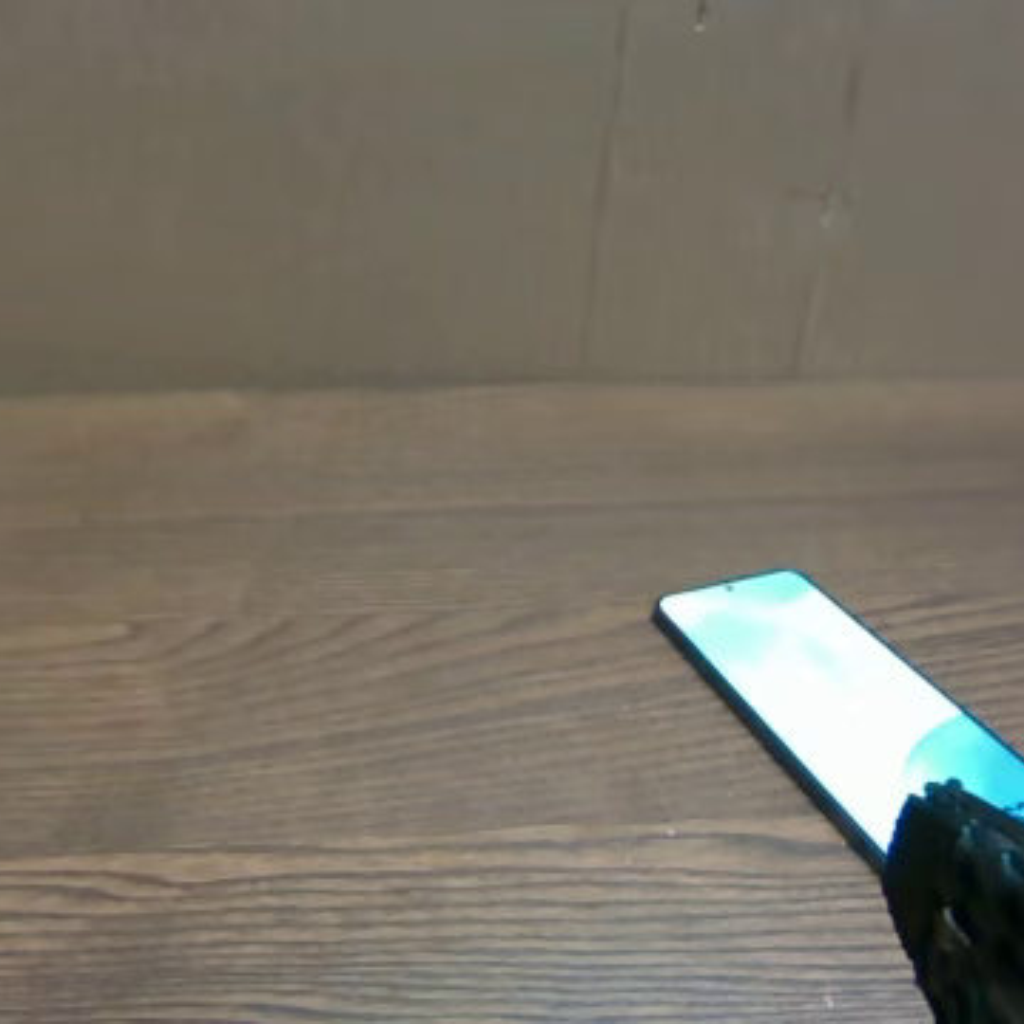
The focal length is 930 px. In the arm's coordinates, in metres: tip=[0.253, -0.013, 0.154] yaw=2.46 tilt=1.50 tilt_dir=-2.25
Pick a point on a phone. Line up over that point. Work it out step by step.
Phone: at (860, 726)
Going straight down, the gripper lands: below the picture
Offset right in the picture ~ 0.166 m
Offset up in the picture ~ 0.185 m
Picture right, in the arm's axes = (cos(yaw), sin(yaw)) = (cos(2.46), sin(2.46)) = (-0.777, 0.630)
Picture up, in the arm's axes = (-sin(yaw), cos(yaw)) = (-0.630, -0.777)
Move = offset right * picture right + offset up * picture up = 0.166 * (-0.777, 0.630) + 0.185 * (-0.630, -0.777) = (-0.246, -0.039) m
Target = tip + move = (0.253, -0.013) + (-0.246, -0.039) = (0.007, -0.052) m
Length of the move = sqrt((-0.246)**2 + (-0.039)**2) = 0.249 m
Lined up to begin with (within 0.02 m)? 0.249 >= 0.02, so no
